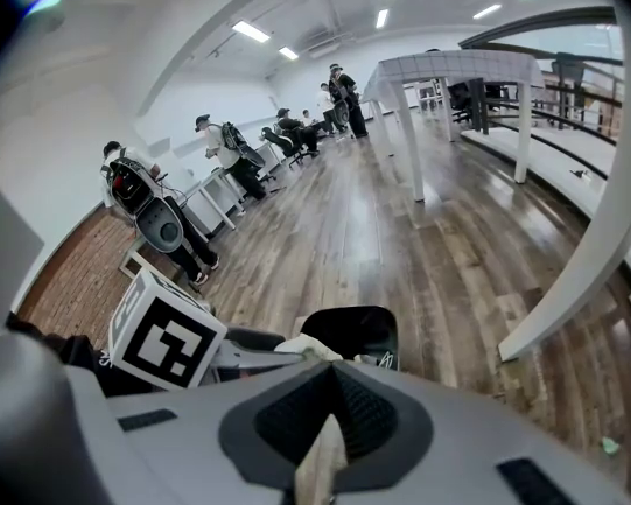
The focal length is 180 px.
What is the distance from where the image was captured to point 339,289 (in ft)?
2.49

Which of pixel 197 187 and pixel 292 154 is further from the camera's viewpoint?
pixel 292 154

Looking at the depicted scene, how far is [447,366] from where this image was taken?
35.5 centimetres

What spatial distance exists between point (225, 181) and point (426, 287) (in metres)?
3.35

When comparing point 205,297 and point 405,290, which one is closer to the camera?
point 405,290

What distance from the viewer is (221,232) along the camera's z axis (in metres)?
2.57

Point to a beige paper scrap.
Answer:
(318, 471)

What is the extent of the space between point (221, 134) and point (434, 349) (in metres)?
3.07

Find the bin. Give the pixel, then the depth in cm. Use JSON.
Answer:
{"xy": [353, 327], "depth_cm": 40.6}

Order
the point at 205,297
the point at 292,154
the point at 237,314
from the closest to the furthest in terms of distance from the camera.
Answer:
the point at 237,314
the point at 205,297
the point at 292,154

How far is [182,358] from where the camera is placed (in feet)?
0.32

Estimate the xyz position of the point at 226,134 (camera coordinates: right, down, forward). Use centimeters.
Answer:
(-125.3, -165.8, 215.9)

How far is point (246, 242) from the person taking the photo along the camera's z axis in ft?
5.69

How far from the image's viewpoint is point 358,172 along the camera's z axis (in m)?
1.70

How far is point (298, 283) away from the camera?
0.93 metres

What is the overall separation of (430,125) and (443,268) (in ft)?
9.41

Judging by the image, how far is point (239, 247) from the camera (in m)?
1.72

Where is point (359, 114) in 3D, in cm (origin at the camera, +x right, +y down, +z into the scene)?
(77.3, -263.6, 287.3)

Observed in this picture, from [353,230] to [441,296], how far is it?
24.62 inches
